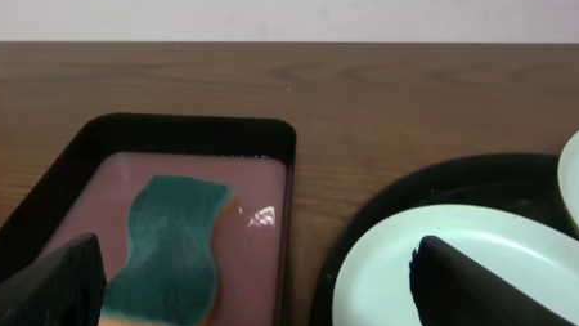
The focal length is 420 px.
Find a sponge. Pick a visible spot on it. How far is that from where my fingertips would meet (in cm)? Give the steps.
Where the fingertips would meet: at (254, 257), depth ≈ 9.5 cm
Sponge: at (166, 251), depth ≈ 26.2 cm
Ahead = object depth - fingertip depth = 26.2 - 9.5 = 16.7 cm
Right of the fingertips ≈ -5.7 cm
Down from the fingertips ≈ 5.6 cm
Distance = sqrt(ahead^2 + right^2 + down^2) = sqrt(16.7^2 + (-5.7)^2 + 5.6^2) = 18.5 cm
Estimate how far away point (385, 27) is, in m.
0.584
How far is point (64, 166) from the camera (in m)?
0.332
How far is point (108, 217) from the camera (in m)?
0.326
